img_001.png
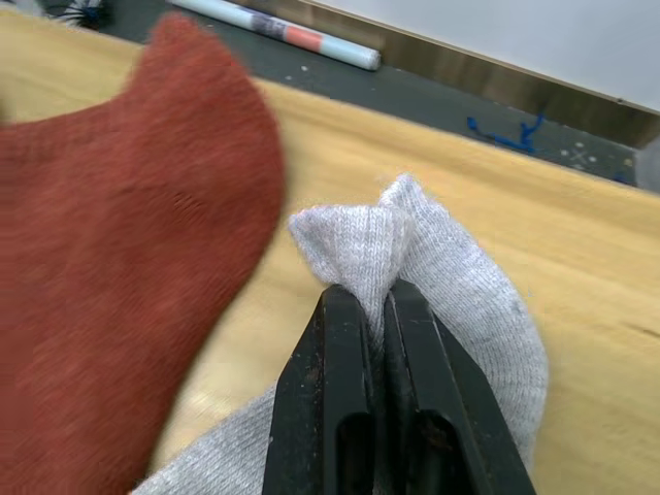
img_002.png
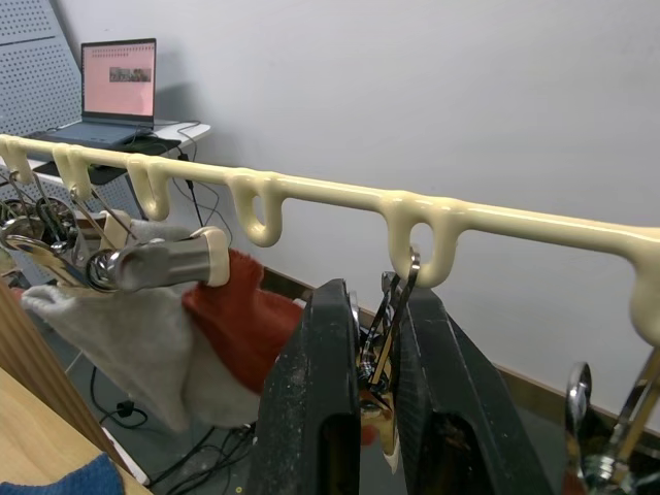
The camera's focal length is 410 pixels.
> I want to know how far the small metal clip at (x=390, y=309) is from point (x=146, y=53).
115.2 centimeters
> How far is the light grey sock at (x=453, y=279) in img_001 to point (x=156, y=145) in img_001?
8.6 centimeters
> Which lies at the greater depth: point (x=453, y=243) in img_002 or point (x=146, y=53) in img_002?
point (x=146, y=53) in img_002
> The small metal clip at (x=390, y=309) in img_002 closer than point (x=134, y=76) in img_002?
yes
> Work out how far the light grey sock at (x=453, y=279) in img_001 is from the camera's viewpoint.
10.0 centimeters
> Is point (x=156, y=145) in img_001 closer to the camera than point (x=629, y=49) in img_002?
yes
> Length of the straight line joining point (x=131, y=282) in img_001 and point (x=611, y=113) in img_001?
97.6 centimeters
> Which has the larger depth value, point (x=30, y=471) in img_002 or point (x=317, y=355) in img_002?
point (x=30, y=471) in img_002
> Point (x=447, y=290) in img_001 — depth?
10.0 centimeters
